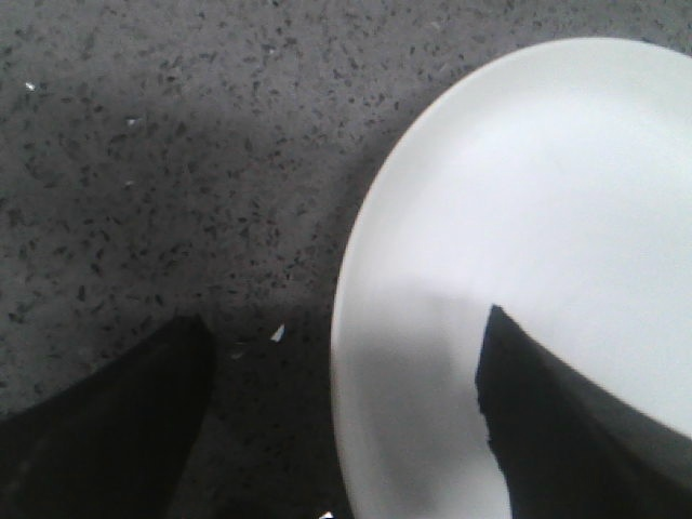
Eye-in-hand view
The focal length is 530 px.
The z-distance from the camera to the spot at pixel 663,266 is 7 inches.
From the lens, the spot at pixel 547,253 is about 7 inches away.
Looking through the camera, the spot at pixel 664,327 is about 7 inches away.
